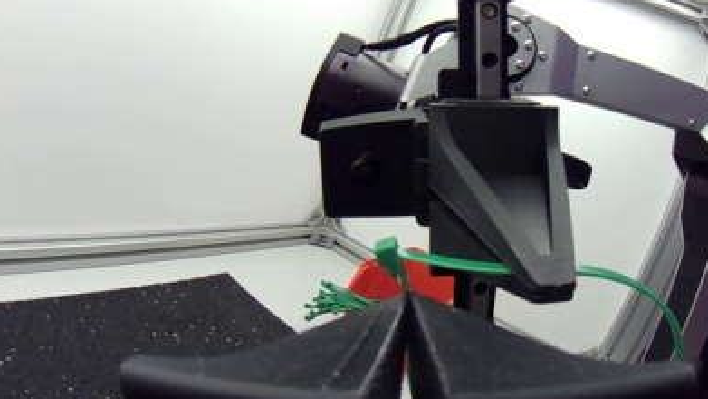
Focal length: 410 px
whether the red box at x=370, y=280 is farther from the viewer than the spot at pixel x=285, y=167 No
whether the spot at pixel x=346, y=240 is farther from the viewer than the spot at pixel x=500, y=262 Yes
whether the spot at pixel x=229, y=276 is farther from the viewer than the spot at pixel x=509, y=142 Yes
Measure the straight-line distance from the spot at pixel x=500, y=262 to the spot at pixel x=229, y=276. 0.616 meters
